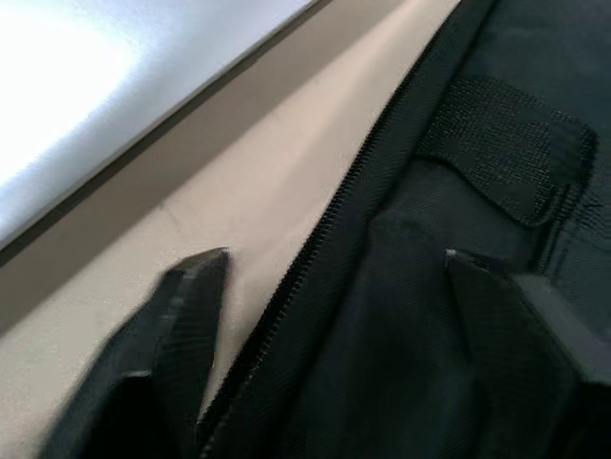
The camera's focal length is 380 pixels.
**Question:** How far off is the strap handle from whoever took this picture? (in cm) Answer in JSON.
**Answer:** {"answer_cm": 12}

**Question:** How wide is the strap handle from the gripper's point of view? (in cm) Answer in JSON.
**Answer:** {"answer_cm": 5}

